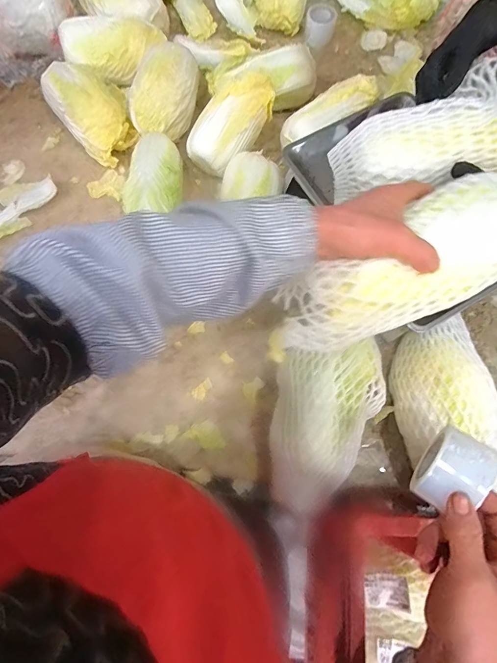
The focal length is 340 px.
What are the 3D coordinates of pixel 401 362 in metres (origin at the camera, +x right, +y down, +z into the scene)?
(0.215, 0.044, 0.482)

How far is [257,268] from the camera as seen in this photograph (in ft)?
0.970

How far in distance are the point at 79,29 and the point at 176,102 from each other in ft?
0.740

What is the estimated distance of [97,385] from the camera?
1.705ft

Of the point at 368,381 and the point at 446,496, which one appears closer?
the point at 446,496

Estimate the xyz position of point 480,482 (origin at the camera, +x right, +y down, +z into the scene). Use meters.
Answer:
(0.181, 0.118, 0.268)

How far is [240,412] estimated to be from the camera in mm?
503

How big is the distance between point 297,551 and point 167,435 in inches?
23.62

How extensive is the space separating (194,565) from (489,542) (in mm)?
227

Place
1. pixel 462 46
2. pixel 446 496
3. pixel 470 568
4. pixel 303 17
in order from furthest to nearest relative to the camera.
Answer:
pixel 303 17 → pixel 462 46 → pixel 446 496 → pixel 470 568

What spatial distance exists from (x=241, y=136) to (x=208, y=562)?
582mm

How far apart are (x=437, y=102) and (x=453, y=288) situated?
0.218 metres

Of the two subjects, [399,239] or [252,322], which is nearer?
[399,239]

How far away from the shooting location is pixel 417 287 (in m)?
0.319

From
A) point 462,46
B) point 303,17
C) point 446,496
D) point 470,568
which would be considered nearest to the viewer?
point 470,568

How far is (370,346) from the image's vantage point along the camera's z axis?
1.447ft

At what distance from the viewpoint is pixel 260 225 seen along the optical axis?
0.291 meters

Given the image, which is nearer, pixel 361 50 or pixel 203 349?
pixel 203 349

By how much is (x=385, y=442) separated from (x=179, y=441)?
0.292 m

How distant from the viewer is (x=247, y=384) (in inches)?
20.27

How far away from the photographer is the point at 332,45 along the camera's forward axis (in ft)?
2.312

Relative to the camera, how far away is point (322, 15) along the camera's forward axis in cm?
69.9

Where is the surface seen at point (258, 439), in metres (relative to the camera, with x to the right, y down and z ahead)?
(0.014, 0.153, 0.486)
